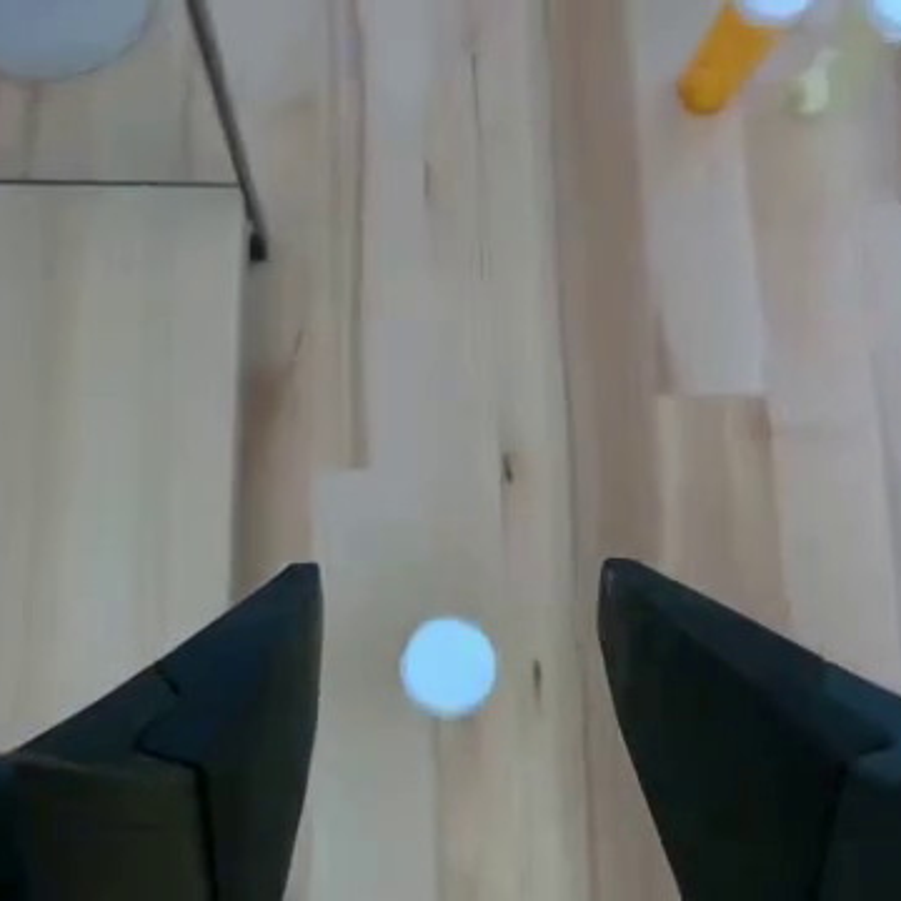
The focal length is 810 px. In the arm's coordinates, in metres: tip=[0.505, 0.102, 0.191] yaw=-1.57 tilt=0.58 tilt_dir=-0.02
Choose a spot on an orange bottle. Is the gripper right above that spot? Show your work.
Orange bottle: at (719, 73)
Where the gripper would land: (410, 629)
Gap right in the picture ≈ 0.120 m
Gap up in the picture ≈ 0.209 m
Picture right, in the arm's axes = (cos(yaw), sin(yaw)) = (cos(-1.57), sin(-1.57)) = (0.001, -1.000)
Picture up, in the arm's axes = (-sin(yaw), cos(yaw)) = (1.000, 0.001)
Move = gap right × picture right + gap up × picture up = 0.120 × (0.001, -1.000) + 0.209 × (1.000, 0.001) = (0.209, -0.120) m
Target = tip + move = (0.505, 0.102) + (0.209, -0.120) = (0.714, -0.018) m
Length of the move = √(0.209² + (-0.120)²) = 0.241 m
Lined up (within 0.02 m)? 0.241 ≥ 0.02, so no
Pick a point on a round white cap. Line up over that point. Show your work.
Round white cap: at (446, 661)
Where the gripper would land: (410, 629)
Gap right in the picture ≈ 0.008 m
Gap up in the picture ≈ -0.011 m
Picture right, in the arm's axes = (cos(yaw), sin(yaw)) = (cos(-1.57), sin(-1.57)) = (0.001, -1.000)
Picture up, in the arm's axes = (-sin(yaw), cos(yaw)) = (1.000, 0.001)
Move = gap right × picture right + gap up × picture up = 0.008 × (0.001, -1.000) + (-0.011) × (1.000, 0.001) = (-0.011, -0.008) m
Target = tip + move = (0.505, 0.102) + (-0.011, -0.008) = (0.494, 0.094) m
Length of the move = √((-0.011)² + (-0.008)²) = 0.014 m
Already lined up (within 0.02 m)? 0.014 < 0.02, so yes
